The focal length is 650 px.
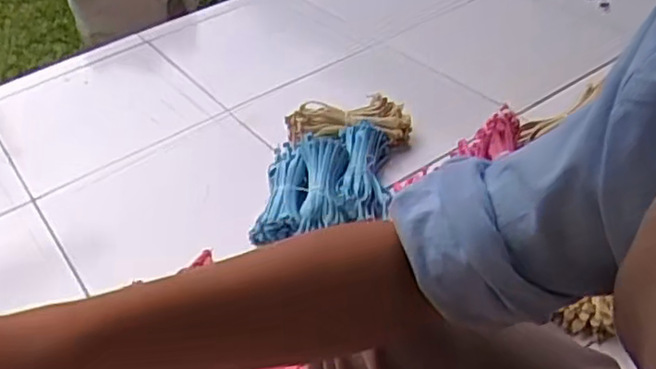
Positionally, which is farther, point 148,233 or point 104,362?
point 148,233

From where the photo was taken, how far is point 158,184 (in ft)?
4.014

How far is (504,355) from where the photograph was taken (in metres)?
0.421

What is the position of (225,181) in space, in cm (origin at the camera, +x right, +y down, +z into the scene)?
(-20.2, -0.6, 129.6)

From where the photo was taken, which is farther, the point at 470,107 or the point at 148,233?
the point at 470,107

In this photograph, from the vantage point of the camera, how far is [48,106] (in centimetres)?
136.0

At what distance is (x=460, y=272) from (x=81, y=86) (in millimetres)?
1266

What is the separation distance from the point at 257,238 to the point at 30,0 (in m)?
1.787

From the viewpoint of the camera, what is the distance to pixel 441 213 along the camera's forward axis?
31.7 centimetres

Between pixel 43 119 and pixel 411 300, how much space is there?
1218 mm

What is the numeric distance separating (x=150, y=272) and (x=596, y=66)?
97.6cm

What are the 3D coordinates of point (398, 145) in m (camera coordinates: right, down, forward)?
(0.119, -0.066, 1.106)

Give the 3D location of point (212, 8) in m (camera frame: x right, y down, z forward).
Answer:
(-0.271, -0.415, 1.541)

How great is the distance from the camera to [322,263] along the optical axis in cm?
30.6

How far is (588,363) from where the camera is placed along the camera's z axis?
16.96 inches

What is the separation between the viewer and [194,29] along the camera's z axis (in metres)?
1.498

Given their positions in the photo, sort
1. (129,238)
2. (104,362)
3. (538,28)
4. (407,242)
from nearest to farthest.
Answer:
(104,362), (407,242), (129,238), (538,28)

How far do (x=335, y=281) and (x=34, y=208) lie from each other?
970mm

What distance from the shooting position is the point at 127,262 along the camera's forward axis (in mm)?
1314

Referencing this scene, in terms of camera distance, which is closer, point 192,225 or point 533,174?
point 533,174

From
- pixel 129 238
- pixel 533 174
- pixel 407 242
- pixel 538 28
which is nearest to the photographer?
pixel 533 174

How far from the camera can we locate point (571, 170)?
271 millimetres

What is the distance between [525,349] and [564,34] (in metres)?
1.188
